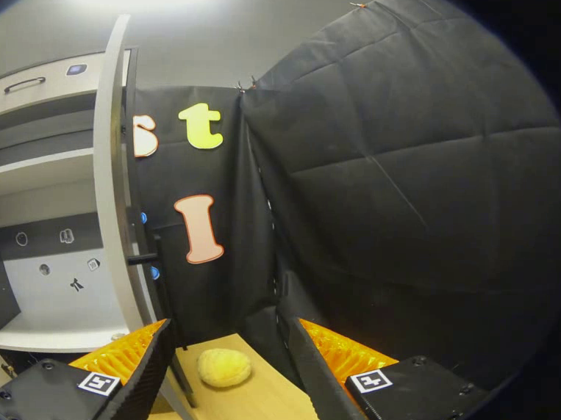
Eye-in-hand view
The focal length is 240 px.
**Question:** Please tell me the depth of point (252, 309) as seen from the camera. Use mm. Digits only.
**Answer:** 383

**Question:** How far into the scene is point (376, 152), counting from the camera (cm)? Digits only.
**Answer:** 23.3

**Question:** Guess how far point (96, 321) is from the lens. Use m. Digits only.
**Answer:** 0.170

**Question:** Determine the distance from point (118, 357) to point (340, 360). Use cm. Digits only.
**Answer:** 10.3

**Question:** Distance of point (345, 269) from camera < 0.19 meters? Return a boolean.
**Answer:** false

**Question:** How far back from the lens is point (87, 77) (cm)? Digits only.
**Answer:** 10.8

